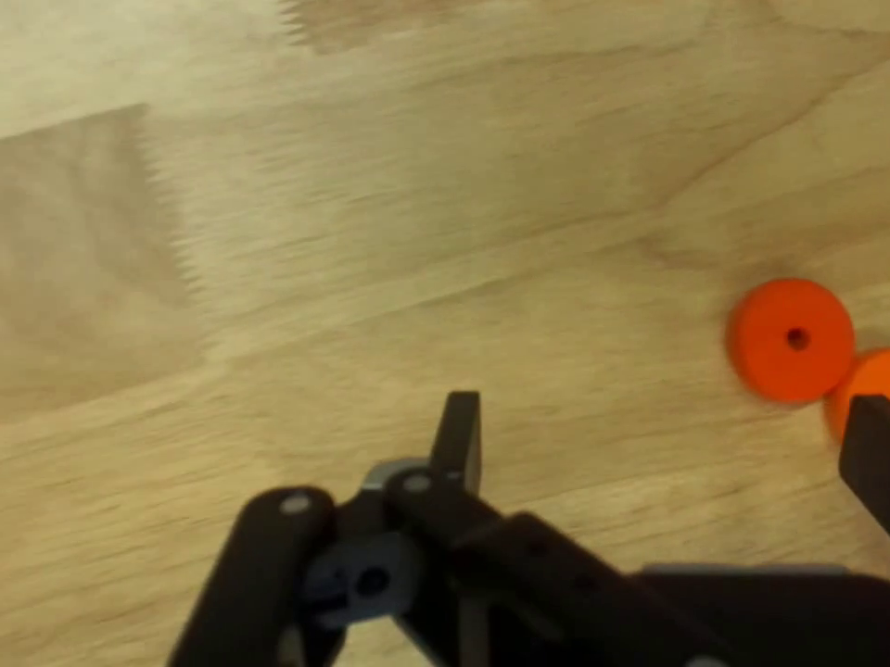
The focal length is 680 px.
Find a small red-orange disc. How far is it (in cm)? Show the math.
Position in the image: (792, 336)
Edges: (728, 340), (854, 340)
Span in pixels = 854 − 728 = 126 px
True span ≈ 3.7 cm
Distance from the camera = focal length × true span ÷ span in pixels = 680 × 3.7 ÷ 126 = 20.0 cm
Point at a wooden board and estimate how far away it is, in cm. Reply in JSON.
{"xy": [313, 211], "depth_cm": 19.5}
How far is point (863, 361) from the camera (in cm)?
20.3
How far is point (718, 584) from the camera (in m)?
0.09
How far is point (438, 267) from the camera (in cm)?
19.9
